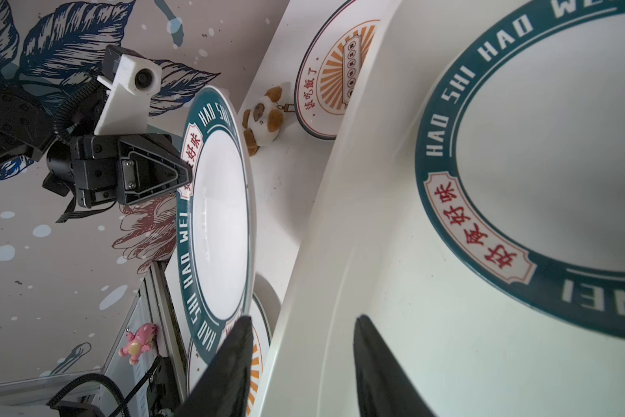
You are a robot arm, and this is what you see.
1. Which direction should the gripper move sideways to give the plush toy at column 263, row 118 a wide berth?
right
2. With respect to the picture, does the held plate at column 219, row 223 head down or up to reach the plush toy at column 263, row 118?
up
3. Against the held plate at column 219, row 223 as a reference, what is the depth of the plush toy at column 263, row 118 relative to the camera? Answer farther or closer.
farther
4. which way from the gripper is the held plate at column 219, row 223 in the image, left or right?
left
